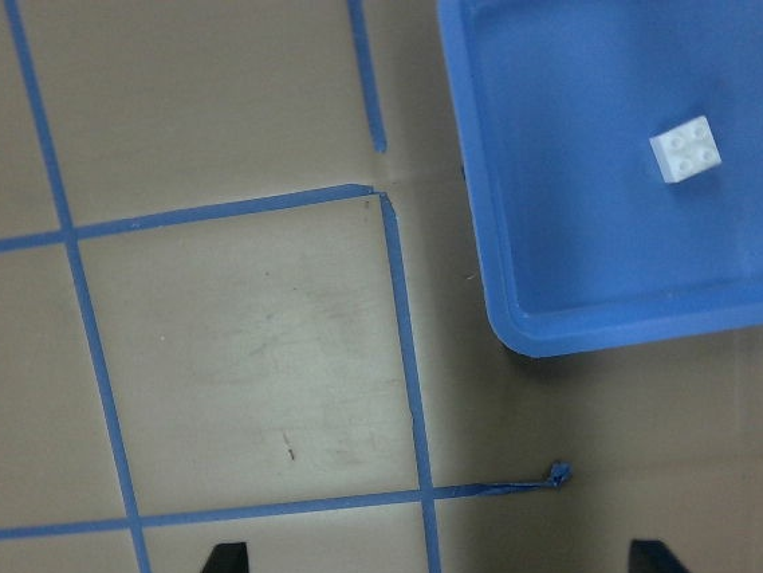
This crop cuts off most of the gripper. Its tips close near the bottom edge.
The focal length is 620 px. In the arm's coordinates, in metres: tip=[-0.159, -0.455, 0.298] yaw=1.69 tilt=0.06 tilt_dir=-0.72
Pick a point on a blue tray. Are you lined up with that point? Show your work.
Blue tray: pixel (602, 254)
Going straight down, the gripper lands at: (432, 337)
Error right in the picture ~ 0.122 m
Error up in the picture ~ 0.060 m
Picture right, in the arm's axes = (cos(yaw), sin(yaw)) = (cos(1.69), sin(1.69)) = (-0.119, 0.993)
Picture up, in the arm's axes = (-sin(yaw), cos(yaw)) = (-0.993, -0.119)
Move = error right * picture right + error up * picture up = 0.122 * (-0.119, 0.993) + 0.060 * (-0.993, -0.119) = (-0.074, 0.114) m
New position = tip + move = (-0.159, -0.455) + (-0.074, 0.114) = (-0.233, -0.341) m
Length of the move = sqrt((-0.074)**2 + 0.114**2) = 0.136 m
Lined up (within 0.02 m)? 0.136 >= 0.02, so no
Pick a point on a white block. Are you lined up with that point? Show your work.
White block: pixel (687, 150)
Going straight down, the gripper lands at: (432, 337)
Error right in the picture ~ 0.168 m
Error up in the picture ~ 0.128 m
Picture right, in the arm's axes = (cos(yaw), sin(yaw)) = (cos(1.69), sin(1.69)) = (-0.119, 0.993)
Picture up, in the arm's axes = (-sin(yaw), cos(yaw)) = (-0.993, -0.119)
Move = error right * picture right + error up * picture up = 0.168 * (-0.119, 0.993) + 0.128 * (-0.993, -0.119) = (-0.147, 0.152) m
New position = tip + move = (-0.159, -0.455) + (-0.147, 0.152) = (-0.306, -0.303) m
Length of the move = sqrt((-0.147)**2 + 0.152**2) = 0.211 m
Lined up (within 0.02 m)? 0.211 >= 0.02, so no
